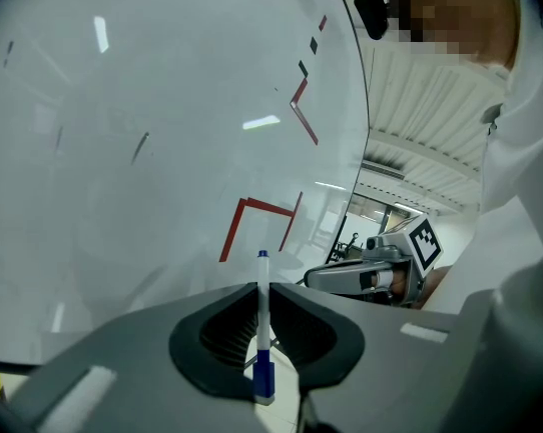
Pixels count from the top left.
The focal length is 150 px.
### Guess how far the point at (350,218) is from the lens. Use inches.
178.4 inches.

### Give me the depth of the point at (159,88). Use inches.
2.6 inches.

### Relative to the camera, is the point at (287,139) nearer than the point at (210,139)? Write 1 for yes and 0 for no.
0

